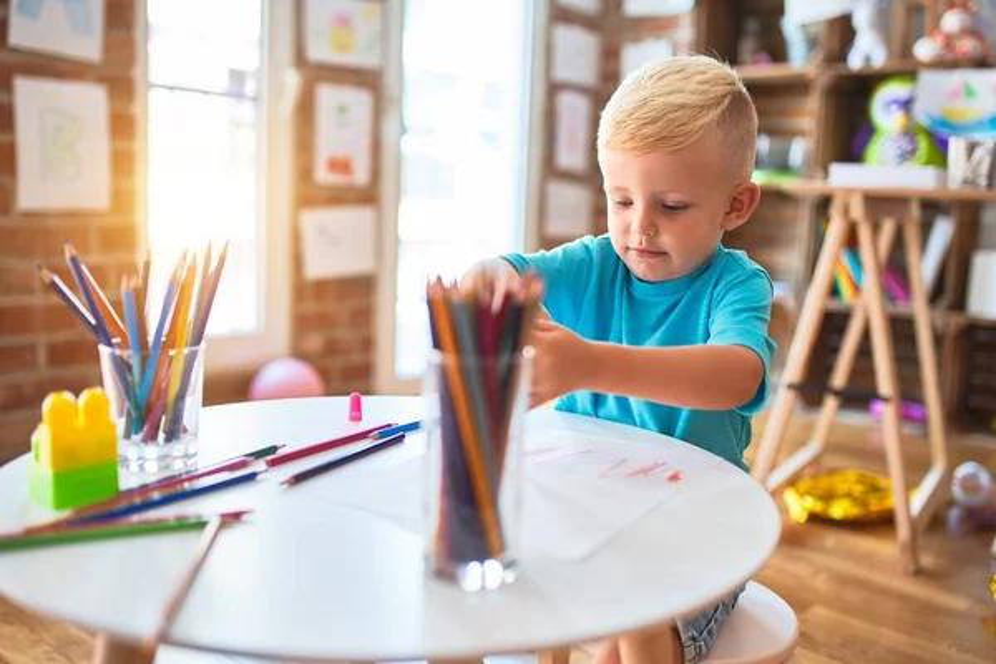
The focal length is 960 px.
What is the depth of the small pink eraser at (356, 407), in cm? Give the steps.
Edges: (355, 392), (355, 423)
True size parallel to the image plane ≈ 3.2 cm
Apparent size = 423 - 392 = 31 px
Depth = focal length · true size / apparent size = 960 · 3.2 / 31 = 99.1 cm
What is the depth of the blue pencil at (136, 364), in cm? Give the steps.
Edges: (127, 277), (138, 434)
True size parallel to the image plane ≈ 13.0 cm
Apparent size = √((138 - 127)² + (434 - 277)²) = 157 px
Depth = focal length · true size / apparent size = 960 · 13.0 / 157 = 79.5 cm
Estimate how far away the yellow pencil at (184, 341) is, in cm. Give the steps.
Edges: (190, 254), (178, 437)
True size parallel to the image plane ≈ 15.5 cm
Apparent size = √((190 - 178)² + (437 - 254)²) = 183 px
Depth = focal length · true size / apparent size = 960 · 15.5 / 183 = 81.3 cm
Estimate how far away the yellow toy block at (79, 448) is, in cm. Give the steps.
Edges: (66, 391), (66, 509)
True size parallel to the image plane ≈ 8.9 cm
Apparent size = 509 - 391 = 118 px
Depth = focal length · true size / apparent size = 960 · 8.9 / 118 = 72.4 cm
